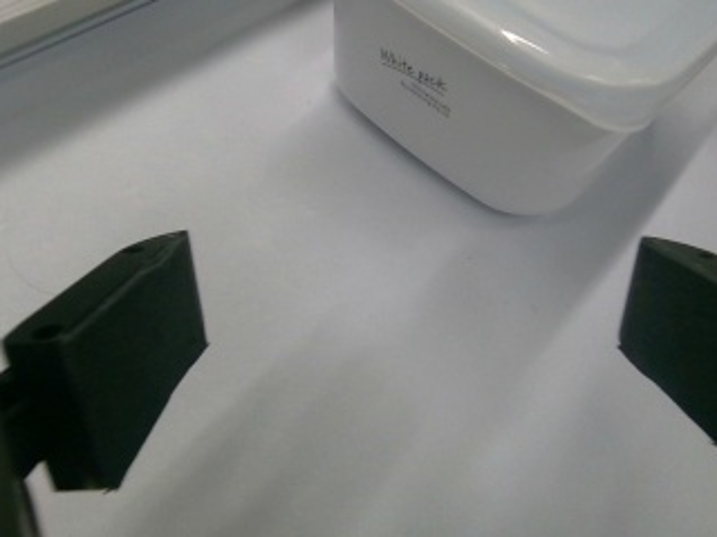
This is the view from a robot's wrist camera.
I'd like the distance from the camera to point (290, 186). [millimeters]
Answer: 167 millimeters.
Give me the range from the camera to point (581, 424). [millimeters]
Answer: 132 millimeters.
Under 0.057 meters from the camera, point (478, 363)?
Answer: No.
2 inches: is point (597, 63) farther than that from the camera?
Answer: Yes.
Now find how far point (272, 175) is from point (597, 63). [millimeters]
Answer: 105 millimeters.
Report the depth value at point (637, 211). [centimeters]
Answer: 17.1 centimeters.
